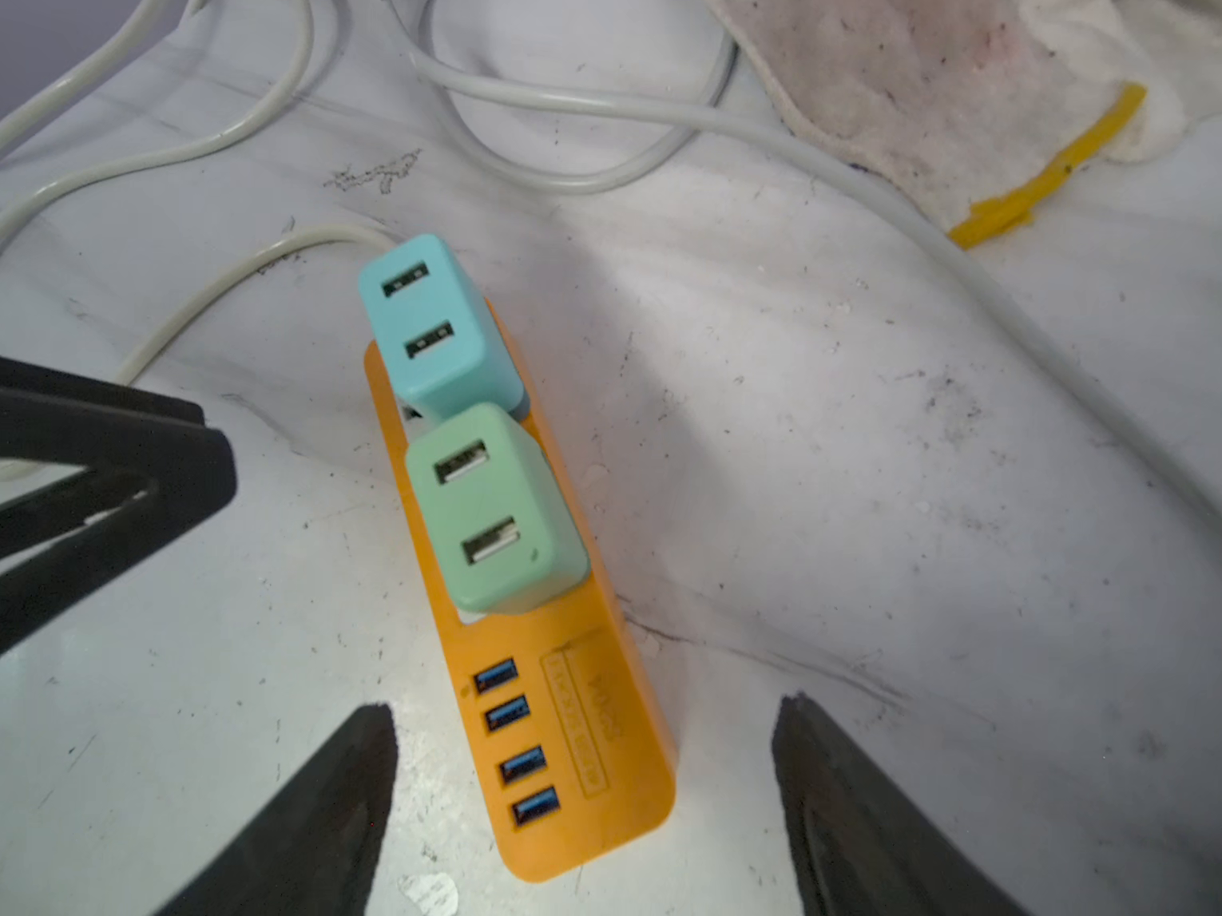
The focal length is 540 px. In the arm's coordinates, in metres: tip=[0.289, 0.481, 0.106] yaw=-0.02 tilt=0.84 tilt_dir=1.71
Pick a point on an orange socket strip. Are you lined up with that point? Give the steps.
Orange socket strip: pixel (596, 727)
Where the gripper would land if lowered straight down: (604, 697)
Offset right in the picture ≈ -0.002 m
Offset up in the picture ≈ -0.007 m
Picture right, in the arm's axes = (cos(yaw), sin(yaw)) = (cos(-0.02), sin(-0.02)) = (1.000, -0.020)
Picture up, in the arm's axes = (-sin(yaw), cos(yaw)) = (0.020, 1.000)
Move = offset right · picture right + offset up · picture up = -0.002 · (1.000, -0.020) + (-0.007) · (0.020, 1.000) = (-0.002, -0.007) m
Target = tip + move = (0.289, 0.481) + (-0.002, -0.007) = (0.287, 0.474) m
Length of the move = √((-0.002)² + (-0.007)²) = 0.007 m
Lined up (within 0.02 m)? 0.007 < 0.02, so yes
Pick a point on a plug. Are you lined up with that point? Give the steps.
Plug: pixel (446, 358)
Where the gripper would land if lowered straight down: (604, 697)
Offset right in the picture ≈ -0.031 m
Offset up in the picture ≈ 0.072 m
Picture right, in the arm's axes = (cos(yaw), sin(yaw)) = (cos(-0.02), sin(-0.02)) = (1.000, -0.020)
Picture up, in the arm's axes = (-sin(yaw), cos(yaw)) = (0.020, 1.000)
Move = offset right · picture right + offset up · picture up = -0.031 · (1.000, -0.020) + 0.072 · (0.020, 1.000) = (-0.030, 0.073) m
Target = tip + move = (0.289, 0.481) + (-0.030, 0.073) = (0.259, 0.554) m
Length of the move = √((-0.030)² + 0.073²) = 0.079 m
Lined up (within 0.02 m)? 0.079 ≥ 0.02, so no
